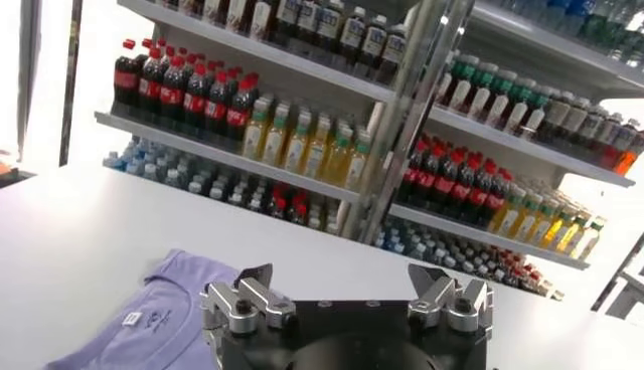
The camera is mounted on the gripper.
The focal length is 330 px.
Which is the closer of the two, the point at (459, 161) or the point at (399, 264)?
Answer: The point at (399, 264) is nearer the lens.
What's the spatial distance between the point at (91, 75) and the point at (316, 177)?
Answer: Close to 107.5cm.
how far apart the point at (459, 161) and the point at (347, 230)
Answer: About 46.7cm, straight-line.
